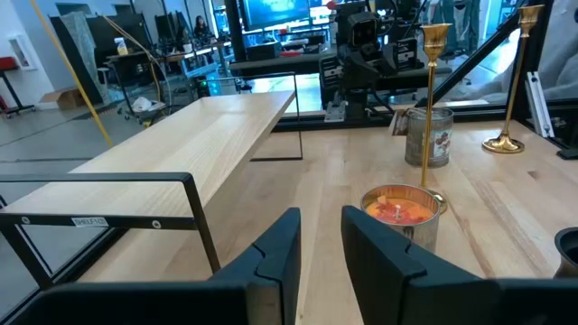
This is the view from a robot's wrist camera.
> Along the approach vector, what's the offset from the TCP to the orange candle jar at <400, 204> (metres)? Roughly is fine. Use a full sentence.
Looking down the gripper's axis, the fingertips are behind the orange candle jar at <400, 204> by 0.18m.
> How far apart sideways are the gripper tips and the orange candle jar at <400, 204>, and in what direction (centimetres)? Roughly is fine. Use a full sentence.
To line the gripper up with the orange candle jar at <400, 204>, it needs to move 11cm to the right.
